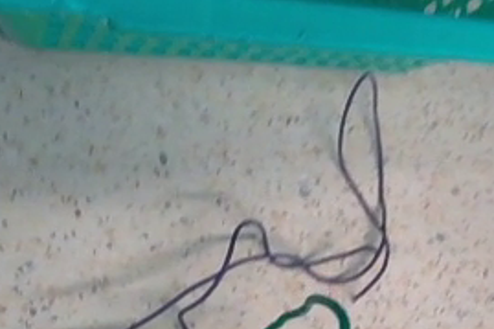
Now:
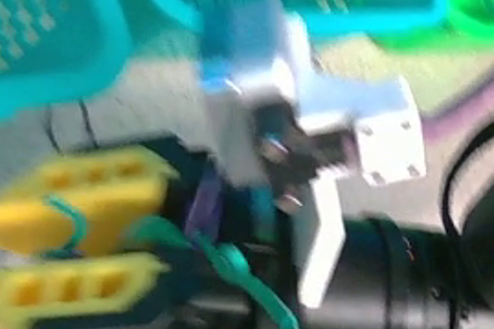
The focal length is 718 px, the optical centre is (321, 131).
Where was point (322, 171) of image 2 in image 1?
moved
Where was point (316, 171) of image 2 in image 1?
moved
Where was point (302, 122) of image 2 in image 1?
out of view
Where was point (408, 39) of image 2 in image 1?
out of view
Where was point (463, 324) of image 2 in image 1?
out of view
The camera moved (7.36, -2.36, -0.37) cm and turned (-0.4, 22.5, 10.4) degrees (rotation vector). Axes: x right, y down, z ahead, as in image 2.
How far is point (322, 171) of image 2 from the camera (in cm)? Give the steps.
Match in image 1: it moved, so can't triangulate
Depth by eye: about 18.3 cm
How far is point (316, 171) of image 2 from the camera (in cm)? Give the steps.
Match in image 1: it moved, so can't triangulate
Depth by eye: about 18.2 cm
